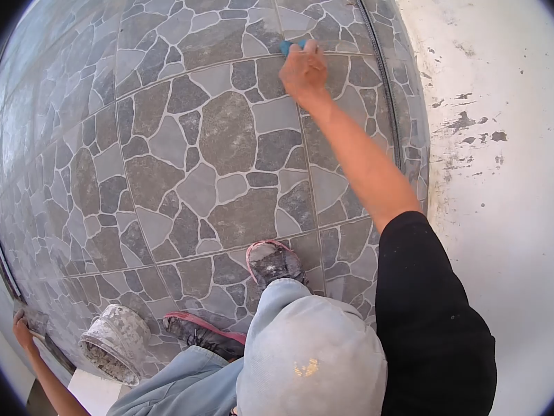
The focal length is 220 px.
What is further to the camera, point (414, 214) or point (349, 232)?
point (349, 232)

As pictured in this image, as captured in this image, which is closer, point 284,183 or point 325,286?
point 284,183

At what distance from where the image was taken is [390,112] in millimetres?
430

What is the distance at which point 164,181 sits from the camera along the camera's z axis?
411 millimetres

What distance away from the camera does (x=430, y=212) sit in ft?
1.680

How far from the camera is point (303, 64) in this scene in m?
0.310

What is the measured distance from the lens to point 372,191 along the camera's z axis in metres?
0.272

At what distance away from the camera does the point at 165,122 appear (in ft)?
1.246

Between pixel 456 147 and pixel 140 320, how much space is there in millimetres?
977

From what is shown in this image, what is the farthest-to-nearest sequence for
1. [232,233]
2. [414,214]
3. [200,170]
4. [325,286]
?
[325,286]
[232,233]
[200,170]
[414,214]

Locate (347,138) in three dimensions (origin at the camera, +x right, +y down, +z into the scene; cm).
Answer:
(10.4, -10.3, 29.3)

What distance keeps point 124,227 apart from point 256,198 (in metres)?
0.335

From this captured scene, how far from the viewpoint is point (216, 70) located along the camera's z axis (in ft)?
1.201

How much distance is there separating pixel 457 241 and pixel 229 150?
0.610 m

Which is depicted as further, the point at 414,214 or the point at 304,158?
the point at 304,158

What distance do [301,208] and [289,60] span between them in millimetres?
307

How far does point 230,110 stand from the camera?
0.393 meters

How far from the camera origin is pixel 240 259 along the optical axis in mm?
474

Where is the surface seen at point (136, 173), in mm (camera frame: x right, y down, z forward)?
(-312, -77, 395)

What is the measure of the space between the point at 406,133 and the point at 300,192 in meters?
0.326

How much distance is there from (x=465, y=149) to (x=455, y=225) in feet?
0.662

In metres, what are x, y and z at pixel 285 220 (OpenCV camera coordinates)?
(0.019, 0.027, 0.468)

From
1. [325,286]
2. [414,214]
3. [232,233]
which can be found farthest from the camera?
[325,286]
